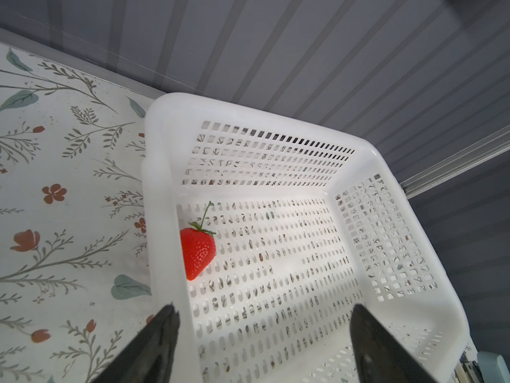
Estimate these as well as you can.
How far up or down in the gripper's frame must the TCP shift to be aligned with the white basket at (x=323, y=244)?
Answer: down: 144mm
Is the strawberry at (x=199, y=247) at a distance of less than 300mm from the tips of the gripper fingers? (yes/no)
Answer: yes
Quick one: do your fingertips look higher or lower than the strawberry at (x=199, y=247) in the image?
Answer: lower
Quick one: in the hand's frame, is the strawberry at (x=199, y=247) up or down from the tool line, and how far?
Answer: down: 50mm
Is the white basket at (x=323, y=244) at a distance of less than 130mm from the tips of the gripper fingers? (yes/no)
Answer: no
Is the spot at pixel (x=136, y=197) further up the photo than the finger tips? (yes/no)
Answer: yes
